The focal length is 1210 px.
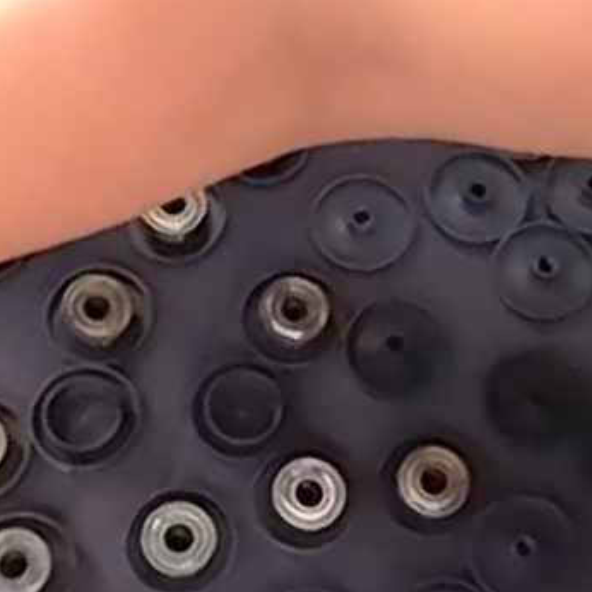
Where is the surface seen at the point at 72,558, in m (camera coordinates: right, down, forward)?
(-0.067, 0.079, 0.363)

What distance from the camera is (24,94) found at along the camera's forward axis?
259 millimetres

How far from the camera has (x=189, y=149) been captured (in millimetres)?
271

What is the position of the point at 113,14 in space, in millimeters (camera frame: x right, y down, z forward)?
(-36, -56, 250)

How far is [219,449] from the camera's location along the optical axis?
0.375m

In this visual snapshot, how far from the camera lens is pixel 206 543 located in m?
0.357

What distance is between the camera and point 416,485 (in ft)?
1.182

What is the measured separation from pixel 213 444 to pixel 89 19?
0.529 ft

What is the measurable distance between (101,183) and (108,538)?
135mm

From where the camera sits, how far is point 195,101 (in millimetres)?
264

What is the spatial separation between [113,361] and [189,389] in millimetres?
26

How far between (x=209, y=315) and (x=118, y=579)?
0.089 meters

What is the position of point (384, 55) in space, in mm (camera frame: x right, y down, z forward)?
(18, -47, 245)

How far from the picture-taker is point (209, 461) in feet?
1.223

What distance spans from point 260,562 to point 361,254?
0.348ft

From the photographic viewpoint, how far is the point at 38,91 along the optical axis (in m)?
0.259

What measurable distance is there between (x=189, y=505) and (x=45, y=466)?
48 mm

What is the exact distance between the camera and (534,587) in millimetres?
356
